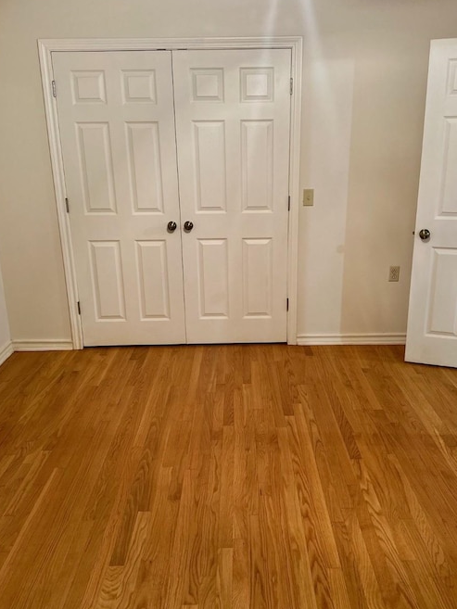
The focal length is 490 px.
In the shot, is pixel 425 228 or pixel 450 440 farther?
pixel 425 228

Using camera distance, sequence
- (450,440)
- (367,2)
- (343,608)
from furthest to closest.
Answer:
(367,2), (450,440), (343,608)

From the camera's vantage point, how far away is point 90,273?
138 inches

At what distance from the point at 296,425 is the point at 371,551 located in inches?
34.1

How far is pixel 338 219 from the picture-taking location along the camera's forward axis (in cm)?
336

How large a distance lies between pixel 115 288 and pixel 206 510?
6.25 feet

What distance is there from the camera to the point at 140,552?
1.87 m

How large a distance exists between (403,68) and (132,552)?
10.1 ft

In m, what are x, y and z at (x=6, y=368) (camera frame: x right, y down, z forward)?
(-1.52, 0.44, 3.42)

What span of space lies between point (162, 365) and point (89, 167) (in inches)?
55.4

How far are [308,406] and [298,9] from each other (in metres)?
2.39

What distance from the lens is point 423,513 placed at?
201cm

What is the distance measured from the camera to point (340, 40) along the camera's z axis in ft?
9.94

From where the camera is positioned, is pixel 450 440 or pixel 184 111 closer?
pixel 450 440

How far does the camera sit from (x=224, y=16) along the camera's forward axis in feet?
9.85

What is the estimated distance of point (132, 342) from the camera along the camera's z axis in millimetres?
3657

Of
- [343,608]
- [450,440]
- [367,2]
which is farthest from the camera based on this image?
[367,2]

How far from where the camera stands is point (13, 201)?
11.0 feet

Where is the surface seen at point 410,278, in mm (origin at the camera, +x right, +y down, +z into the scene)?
(1267, -181, 3409)

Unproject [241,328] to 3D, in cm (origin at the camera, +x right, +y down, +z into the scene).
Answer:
(10, 18, 363)

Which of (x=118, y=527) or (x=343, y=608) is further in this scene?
(x=118, y=527)

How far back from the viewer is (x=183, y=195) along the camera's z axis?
334cm

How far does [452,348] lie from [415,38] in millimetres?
1975
